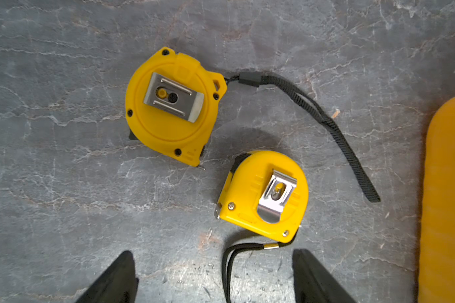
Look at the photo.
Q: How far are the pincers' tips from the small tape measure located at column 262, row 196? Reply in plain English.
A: The gap between the jaw tips and the small tape measure located at column 262, row 196 is about 2.6 inches.
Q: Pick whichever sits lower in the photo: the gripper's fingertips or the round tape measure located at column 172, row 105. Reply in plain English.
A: In the photo, the gripper's fingertips appear lower than the round tape measure located at column 172, row 105.
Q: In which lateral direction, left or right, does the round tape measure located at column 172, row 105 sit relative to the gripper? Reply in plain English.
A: Relative to the gripper, the round tape measure located at column 172, row 105 is on the left.
